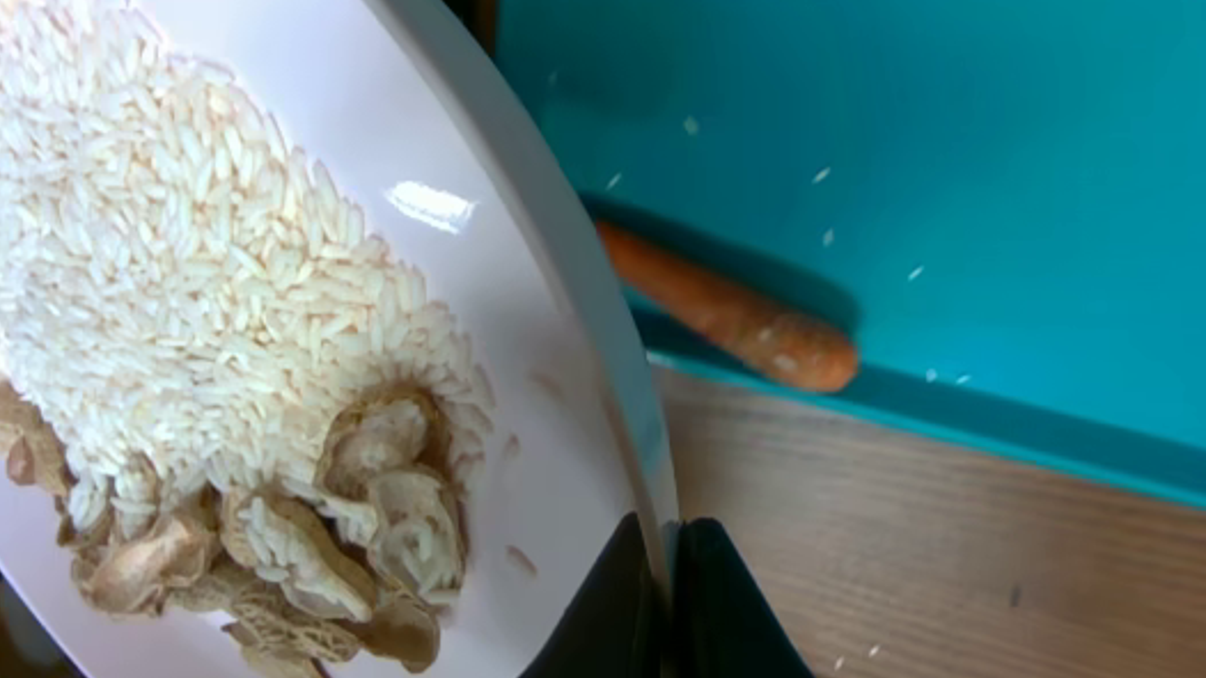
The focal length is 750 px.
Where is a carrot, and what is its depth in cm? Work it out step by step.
Position in the image: (789, 344)
Edges: (708, 337), (733, 283)
Size in pixels = sqrt((733 - 708)**2 + (337 - 283)**2) = 60 px
Actual size ~ 2.1 cm
Depth = focal length * actual size / size in pixels = 750 * 2.1 / 60 = 26.2 cm
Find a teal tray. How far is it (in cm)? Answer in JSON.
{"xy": [1074, 58], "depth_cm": 23.1}
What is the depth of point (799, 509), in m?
0.321
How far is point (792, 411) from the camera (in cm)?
30.3
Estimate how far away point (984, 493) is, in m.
0.298
